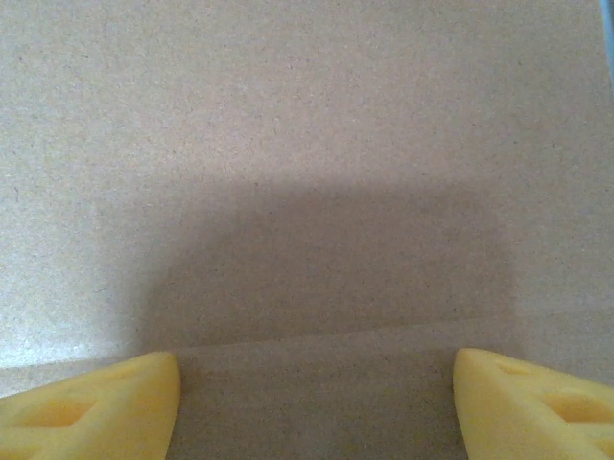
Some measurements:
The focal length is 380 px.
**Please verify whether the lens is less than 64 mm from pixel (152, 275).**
No

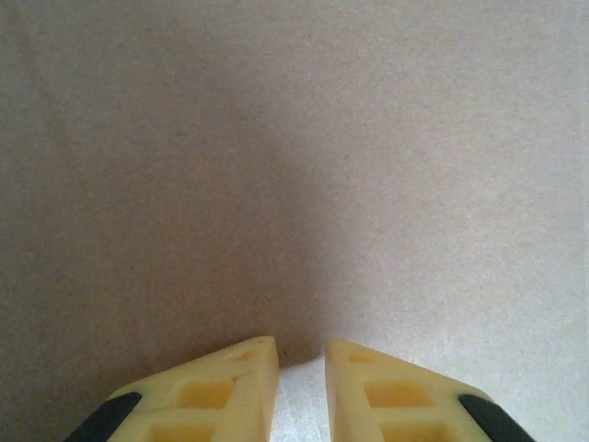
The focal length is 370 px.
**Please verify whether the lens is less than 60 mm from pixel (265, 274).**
No

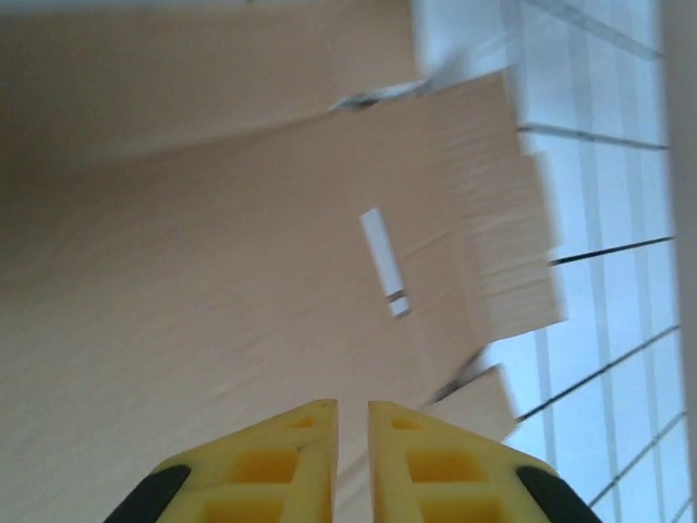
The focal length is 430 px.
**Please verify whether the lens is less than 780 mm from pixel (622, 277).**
Yes

